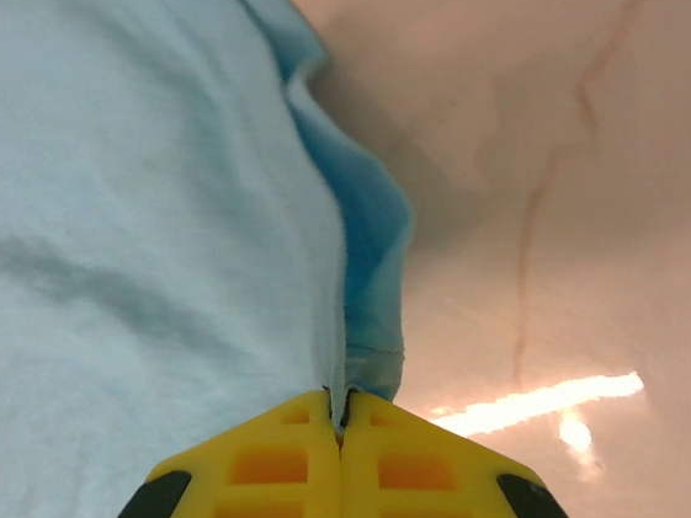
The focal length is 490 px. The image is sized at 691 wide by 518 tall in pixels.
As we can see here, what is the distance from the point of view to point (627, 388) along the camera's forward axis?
11.5cm

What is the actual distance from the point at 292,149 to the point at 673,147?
8.6cm

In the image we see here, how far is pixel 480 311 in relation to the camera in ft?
0.405

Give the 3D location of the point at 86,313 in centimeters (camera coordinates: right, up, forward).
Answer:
(-9.6, -2.0, 17.7)

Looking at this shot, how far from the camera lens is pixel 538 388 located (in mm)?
123

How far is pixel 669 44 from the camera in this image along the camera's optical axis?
0.309 ft

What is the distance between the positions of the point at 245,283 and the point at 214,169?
0.117ft

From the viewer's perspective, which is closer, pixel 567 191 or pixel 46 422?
pixel 567 191

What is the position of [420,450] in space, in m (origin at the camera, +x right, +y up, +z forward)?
(0.011, -0.028, 0.071)

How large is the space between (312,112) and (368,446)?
0.082 meters

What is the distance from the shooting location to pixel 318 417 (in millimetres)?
81

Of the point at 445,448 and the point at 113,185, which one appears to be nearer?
the point at 445,448

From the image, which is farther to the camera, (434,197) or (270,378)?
(270,378)

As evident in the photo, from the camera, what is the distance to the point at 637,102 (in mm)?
99

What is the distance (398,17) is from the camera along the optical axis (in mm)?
111

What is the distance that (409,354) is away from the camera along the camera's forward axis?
134 millimetres

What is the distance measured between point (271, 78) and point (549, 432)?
116mm

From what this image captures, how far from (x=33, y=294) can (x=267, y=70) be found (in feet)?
0.446

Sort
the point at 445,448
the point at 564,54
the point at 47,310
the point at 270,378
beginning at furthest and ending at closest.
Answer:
1. the point at 47,310
2. the point at 270,378
3. the point at 564,54
4. the point at 445,448

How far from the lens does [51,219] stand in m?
0.173

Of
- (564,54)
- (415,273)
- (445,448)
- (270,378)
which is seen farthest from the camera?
(270,378)

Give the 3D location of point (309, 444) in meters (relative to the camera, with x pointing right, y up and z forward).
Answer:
(-0.005, -0.027, 0.072)

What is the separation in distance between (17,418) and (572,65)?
25.3 cm
